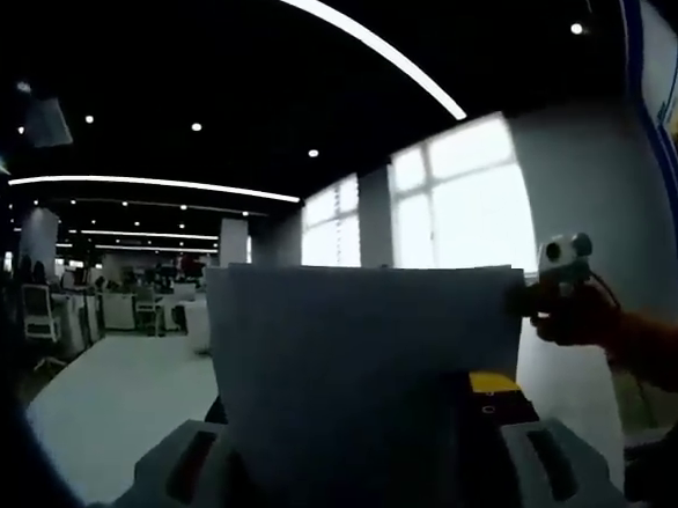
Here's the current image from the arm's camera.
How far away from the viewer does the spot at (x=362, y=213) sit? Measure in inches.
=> Roughly 142.8 in from the viewpoint.
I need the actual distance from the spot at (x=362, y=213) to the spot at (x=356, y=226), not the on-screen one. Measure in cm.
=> My estimate is 29.0 cm.
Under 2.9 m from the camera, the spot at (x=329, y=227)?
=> no
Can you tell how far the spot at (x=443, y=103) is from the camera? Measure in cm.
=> Roughly 195.0 cm.
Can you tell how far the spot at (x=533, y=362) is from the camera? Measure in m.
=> The camera is 0.357 m from the spot at (x=533, y=362).
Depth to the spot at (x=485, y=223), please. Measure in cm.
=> About 223.2 cm.
